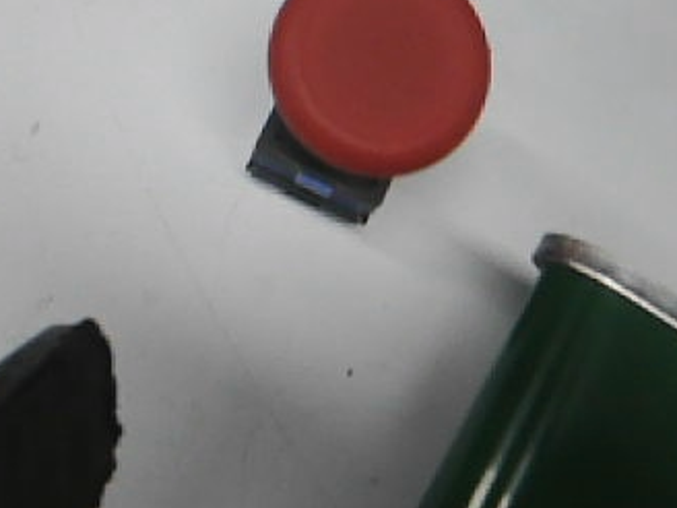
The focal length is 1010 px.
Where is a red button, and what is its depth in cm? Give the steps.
Pixel: (376, 42)
Endpoints: (274, 87), (485, 40)
Size in pixels = sqrt((485 - 274)**2 + (87 - 40)**2) = 216 px
Actual size ~ 3.8 cm
Depth = focal length * actual size / size in pixels = 1010 * 3.8 / 216 = 17.8 cm
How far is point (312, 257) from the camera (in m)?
0.240
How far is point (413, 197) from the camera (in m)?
0.247
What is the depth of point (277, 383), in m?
0.233
